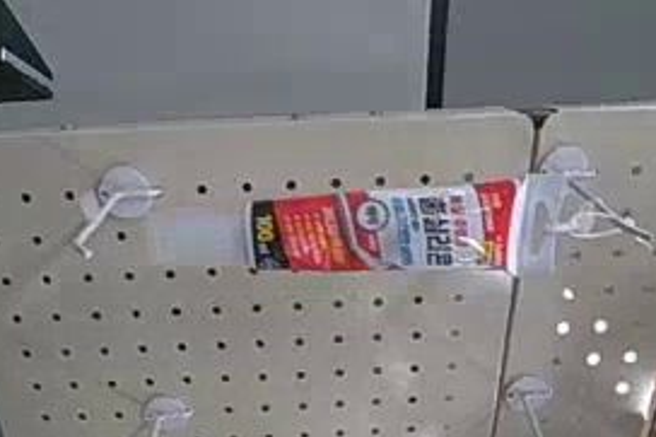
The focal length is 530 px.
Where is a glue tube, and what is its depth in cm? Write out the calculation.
Position in the image: (461, 225)
Edge pixels: (359, 191), (359, 269)
Size in pixels = 269 - 191 = 78 px
Actual size ≈ 3.9 cm
Distance = focal length × actual size / size in pixels = 530 × 3.9 / 78 = 26.5 cm
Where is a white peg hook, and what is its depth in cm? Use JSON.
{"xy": [121, 199], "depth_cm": 33.7}
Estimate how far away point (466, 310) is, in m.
0.380
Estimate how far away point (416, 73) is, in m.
0.341
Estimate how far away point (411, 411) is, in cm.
41.6
